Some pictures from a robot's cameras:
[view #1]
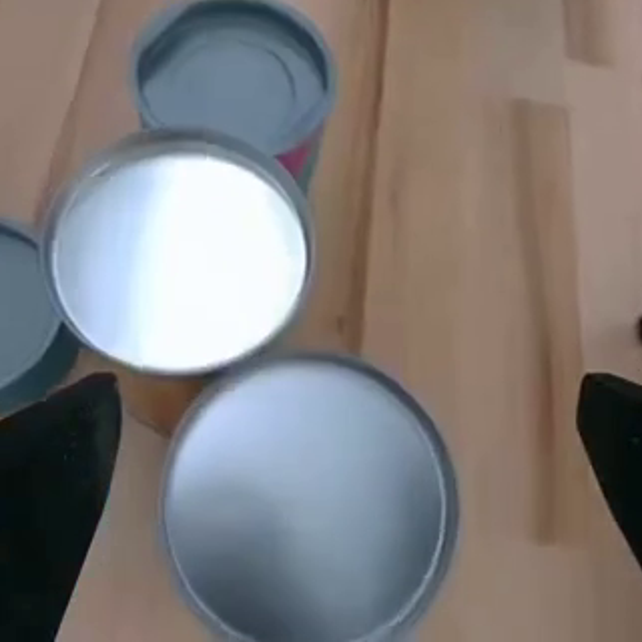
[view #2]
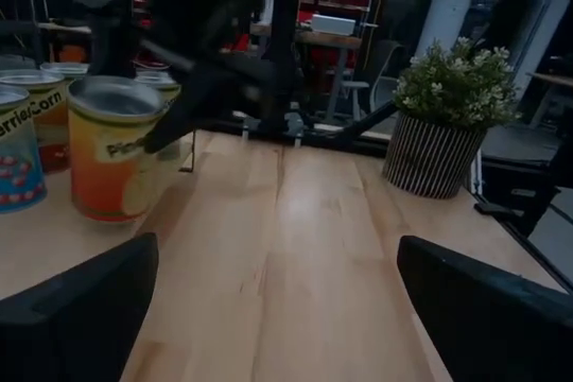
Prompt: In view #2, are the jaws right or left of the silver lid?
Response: Right

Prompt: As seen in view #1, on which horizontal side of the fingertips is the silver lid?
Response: Left

